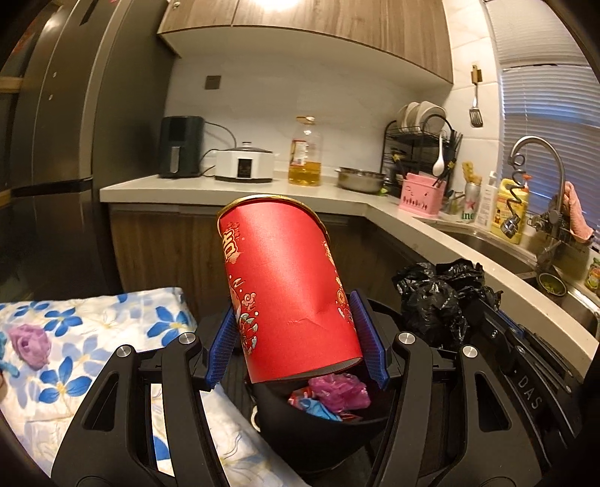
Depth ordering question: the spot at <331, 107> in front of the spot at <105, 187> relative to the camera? Nope
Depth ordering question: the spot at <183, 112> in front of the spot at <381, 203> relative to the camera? Nope
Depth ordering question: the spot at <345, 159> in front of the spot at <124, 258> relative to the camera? Nope
